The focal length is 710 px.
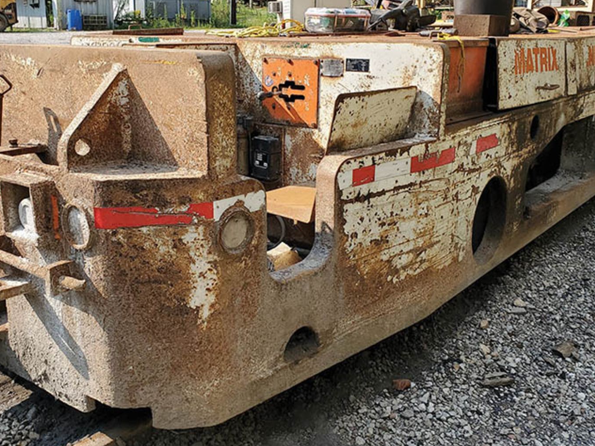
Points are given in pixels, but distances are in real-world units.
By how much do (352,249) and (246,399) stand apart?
0.74 m

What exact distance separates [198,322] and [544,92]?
9.80 feet

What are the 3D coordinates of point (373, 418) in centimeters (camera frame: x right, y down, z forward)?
(32, 81, 305)

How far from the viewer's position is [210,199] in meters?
2.29

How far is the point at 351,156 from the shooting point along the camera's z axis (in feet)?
9.31

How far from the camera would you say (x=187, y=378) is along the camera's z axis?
2473 millimetres

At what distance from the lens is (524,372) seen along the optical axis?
3.55 meters

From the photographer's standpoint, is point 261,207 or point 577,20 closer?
point 261,207

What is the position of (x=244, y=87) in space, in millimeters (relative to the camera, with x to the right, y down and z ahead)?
(-283, -727, 3793)

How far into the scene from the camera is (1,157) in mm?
2522

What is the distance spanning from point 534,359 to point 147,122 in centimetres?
237

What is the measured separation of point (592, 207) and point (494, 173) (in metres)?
2.83

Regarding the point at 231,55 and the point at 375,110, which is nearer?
the point at 375,110

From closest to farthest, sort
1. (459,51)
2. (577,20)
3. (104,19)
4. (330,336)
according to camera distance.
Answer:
(330,336) → (459,51) → (577,20) → (104,19)

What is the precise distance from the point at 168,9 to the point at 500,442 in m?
35.3

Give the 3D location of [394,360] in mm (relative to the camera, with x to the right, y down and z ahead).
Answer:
(469, 665, 3534)

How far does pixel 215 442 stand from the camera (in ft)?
9.10

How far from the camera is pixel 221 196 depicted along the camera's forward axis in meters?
2.32

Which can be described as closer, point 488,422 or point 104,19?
point 488,422

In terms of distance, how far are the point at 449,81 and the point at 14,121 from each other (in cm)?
201

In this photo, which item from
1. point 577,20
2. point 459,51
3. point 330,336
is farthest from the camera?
point 577,20

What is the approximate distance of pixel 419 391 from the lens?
10.7 feet

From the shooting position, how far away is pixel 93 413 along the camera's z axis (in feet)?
9.42
